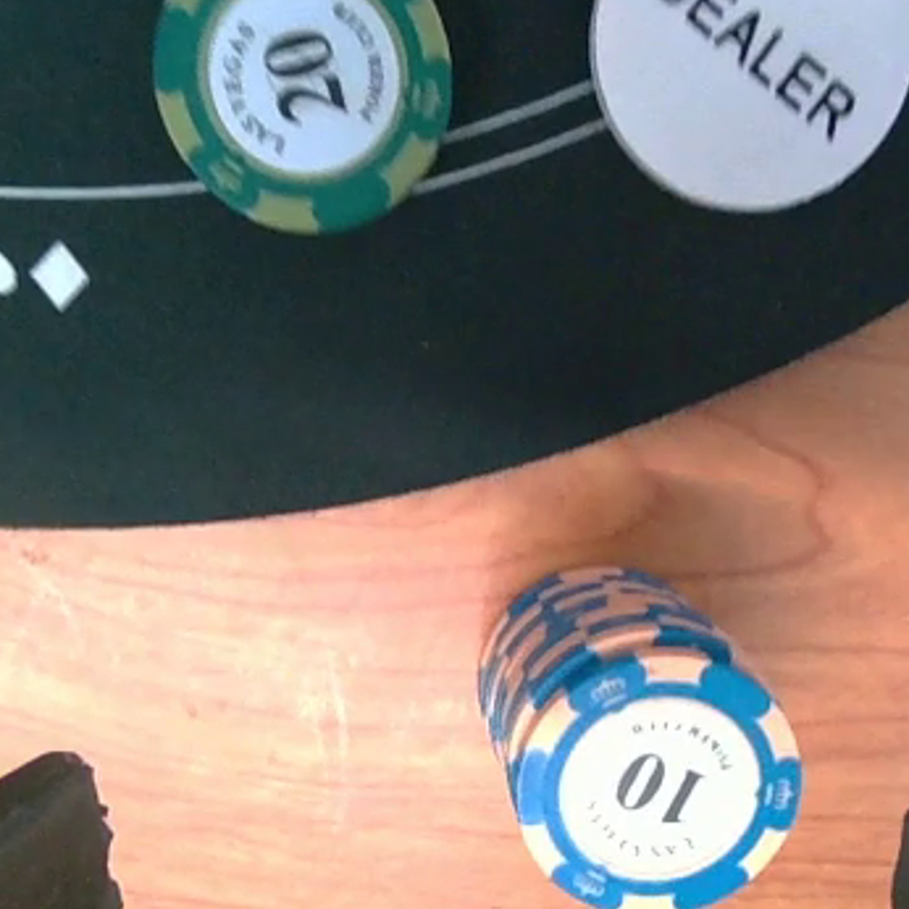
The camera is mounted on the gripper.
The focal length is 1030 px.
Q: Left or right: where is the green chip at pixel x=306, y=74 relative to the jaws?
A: Left.
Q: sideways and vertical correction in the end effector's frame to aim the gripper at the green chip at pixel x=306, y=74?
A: 2.9 centimetres to the left, 5.9 centimetres up.
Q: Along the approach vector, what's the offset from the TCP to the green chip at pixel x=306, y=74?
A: 7.6 centimetres.
